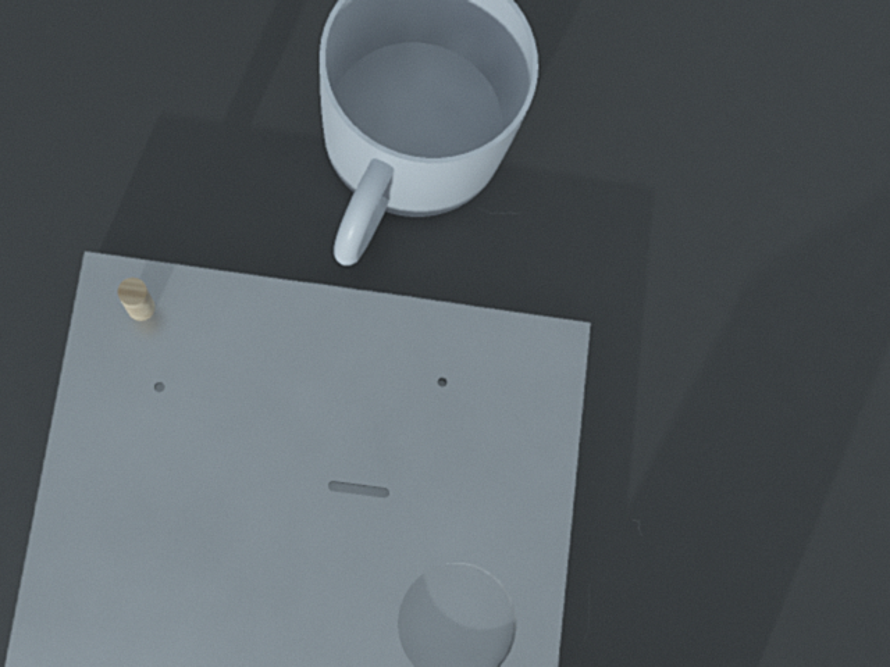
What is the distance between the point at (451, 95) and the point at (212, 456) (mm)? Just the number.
190

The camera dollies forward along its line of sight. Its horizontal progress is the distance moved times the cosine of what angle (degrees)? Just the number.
76

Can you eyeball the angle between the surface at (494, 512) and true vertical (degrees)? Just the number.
90

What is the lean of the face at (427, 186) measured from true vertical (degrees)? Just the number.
2

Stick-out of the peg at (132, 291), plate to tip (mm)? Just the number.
26

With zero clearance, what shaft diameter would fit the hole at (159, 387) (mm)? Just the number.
4

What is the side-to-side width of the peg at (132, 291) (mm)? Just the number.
11

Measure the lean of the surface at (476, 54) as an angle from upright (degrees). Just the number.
3

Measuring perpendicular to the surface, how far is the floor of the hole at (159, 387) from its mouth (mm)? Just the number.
3

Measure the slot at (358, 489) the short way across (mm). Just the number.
4

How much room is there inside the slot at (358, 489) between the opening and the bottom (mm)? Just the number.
5

